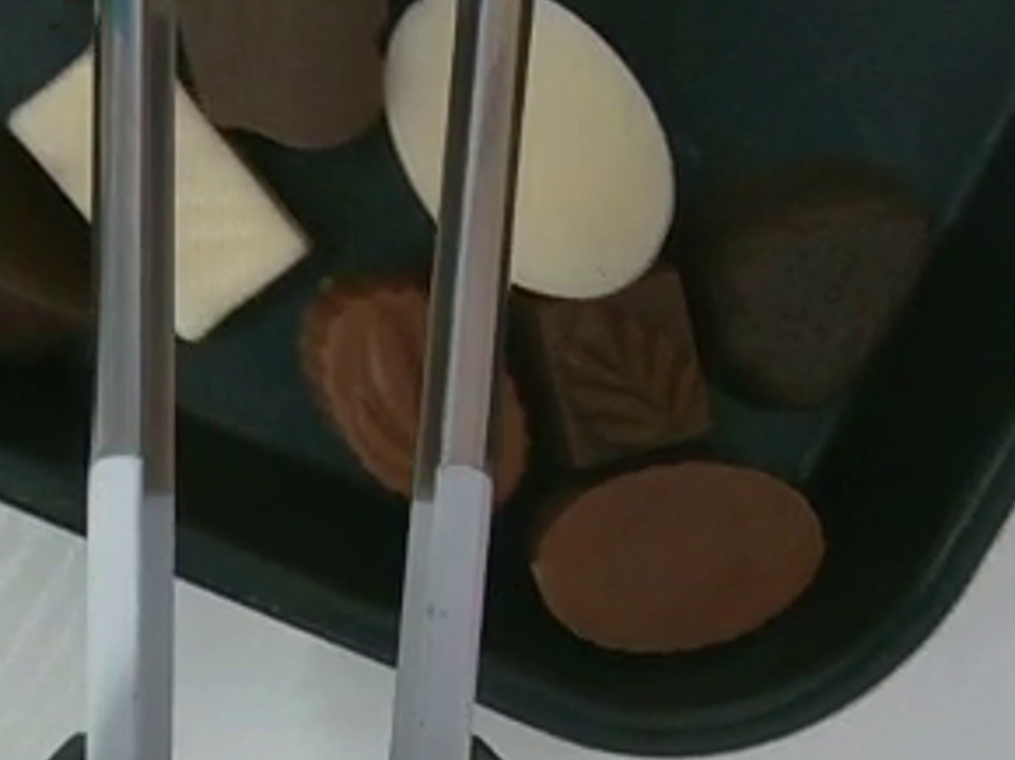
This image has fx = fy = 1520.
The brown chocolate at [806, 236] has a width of 29 millimeters.
